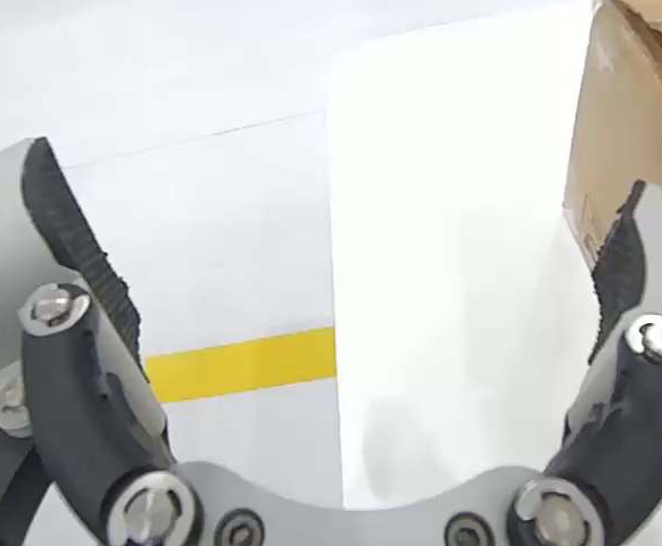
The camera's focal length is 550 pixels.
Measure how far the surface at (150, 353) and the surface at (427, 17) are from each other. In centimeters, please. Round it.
I'd say 110 centimeters.
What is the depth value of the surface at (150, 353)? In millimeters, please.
Around 1150 millimeters.
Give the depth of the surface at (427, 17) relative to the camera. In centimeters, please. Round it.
About 141 centimeters.
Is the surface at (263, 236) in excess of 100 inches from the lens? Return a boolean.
False
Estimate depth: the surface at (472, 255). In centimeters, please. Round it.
Maybe 36 centimeters.
